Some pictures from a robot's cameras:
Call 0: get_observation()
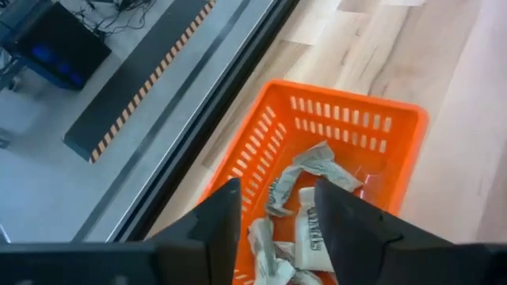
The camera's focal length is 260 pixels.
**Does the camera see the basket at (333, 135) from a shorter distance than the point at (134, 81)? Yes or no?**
yes

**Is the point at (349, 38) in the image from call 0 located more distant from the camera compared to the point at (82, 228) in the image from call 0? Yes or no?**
no

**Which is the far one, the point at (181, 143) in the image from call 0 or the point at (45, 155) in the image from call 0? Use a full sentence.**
The point at (45, 155) in the image from call 0 is the farther one.

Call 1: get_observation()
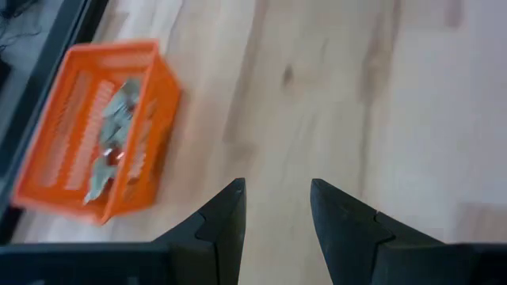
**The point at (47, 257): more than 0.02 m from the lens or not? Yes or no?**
yes

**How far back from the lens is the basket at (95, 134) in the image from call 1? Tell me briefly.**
Somewhere near 0.27 m.

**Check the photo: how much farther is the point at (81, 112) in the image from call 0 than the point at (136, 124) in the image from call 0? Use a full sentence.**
The point at (81, 112) in the image from call 0 sits 0.28 m further back.

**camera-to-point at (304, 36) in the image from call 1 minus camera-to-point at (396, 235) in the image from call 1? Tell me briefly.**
By about 0.17 m.

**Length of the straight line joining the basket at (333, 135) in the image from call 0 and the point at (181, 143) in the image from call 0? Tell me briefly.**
Close to 0.15 m.

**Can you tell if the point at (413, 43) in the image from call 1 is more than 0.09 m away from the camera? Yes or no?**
yes

